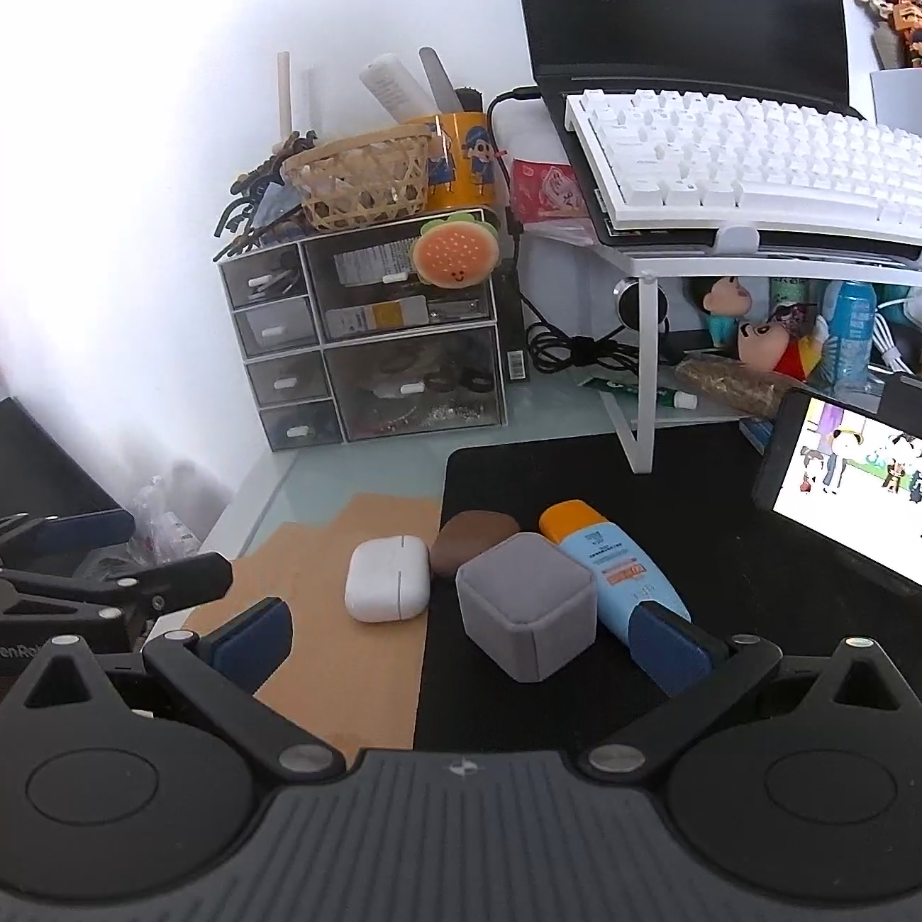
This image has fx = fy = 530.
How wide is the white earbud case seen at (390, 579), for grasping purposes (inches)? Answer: approx. 1.8 in
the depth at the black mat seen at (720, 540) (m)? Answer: approx. 0.284 m
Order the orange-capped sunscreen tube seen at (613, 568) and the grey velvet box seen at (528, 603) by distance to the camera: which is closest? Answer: the grey velvet box
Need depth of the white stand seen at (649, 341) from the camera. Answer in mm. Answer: approx. 300 mm
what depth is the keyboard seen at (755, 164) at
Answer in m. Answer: approx. 0.248 m
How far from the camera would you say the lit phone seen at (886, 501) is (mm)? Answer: approx. 217 mm
